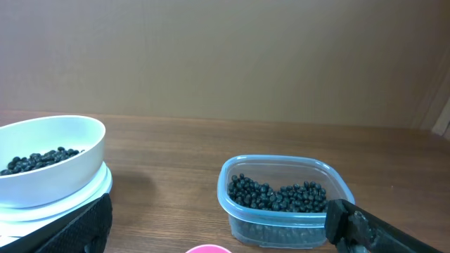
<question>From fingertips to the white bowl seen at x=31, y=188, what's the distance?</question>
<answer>Measured at the fingertips, my distance to the white bowl seen at x=31, y=188 is 26.9 cm.</answer>
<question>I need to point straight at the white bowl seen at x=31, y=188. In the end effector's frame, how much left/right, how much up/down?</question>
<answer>The in-plane displacement from the gripper axis to the white bowl seen at x=31, y=188 amounts to 21.5 cm to the left and 9.8 cm down.</answer>
